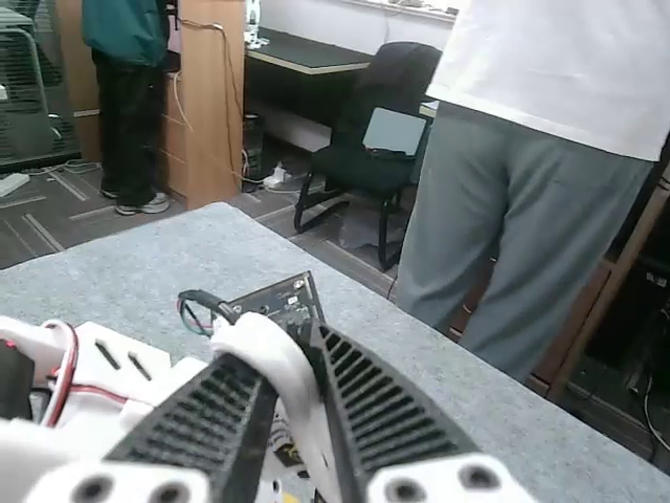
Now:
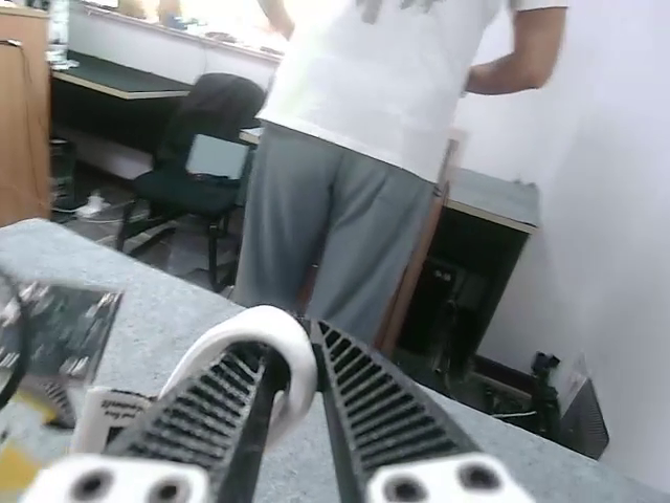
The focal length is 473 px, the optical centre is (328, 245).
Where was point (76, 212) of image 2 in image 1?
[263, 182]
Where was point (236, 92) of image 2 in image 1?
[416, 62]
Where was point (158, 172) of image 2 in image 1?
[336, 146]
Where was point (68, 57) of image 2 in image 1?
[260, 35]
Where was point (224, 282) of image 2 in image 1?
[392, 260]
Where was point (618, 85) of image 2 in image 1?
out of view
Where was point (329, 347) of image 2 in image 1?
on the gripper
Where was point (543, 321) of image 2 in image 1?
out of view
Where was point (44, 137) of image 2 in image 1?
[239, 114]
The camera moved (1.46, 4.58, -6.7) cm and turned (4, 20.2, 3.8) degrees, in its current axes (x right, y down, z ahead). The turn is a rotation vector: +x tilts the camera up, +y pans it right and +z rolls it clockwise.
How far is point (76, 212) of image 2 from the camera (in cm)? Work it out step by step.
Same point in image 1: (263, 182)
Lens distortion: small
With the camera's turn undone = (263, 182) rotated by (-4, -20.2, -3.8) degrees = (74, 221)
Disparity in y = 221 - 212 = 9 px, too small to triangulate
Depth: about 219.8 cm
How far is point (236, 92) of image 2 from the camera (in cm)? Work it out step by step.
Same point in image 1: (416, 62)
Lens distortion: small
With the camera's turn undone = (416, 62) rotated by (-4, -20.2, -3.8) degrees = (236, 99)
Disparity in y = 99 - 92 = 7 px, too small to triangulate
Depth: about 183.8 cm
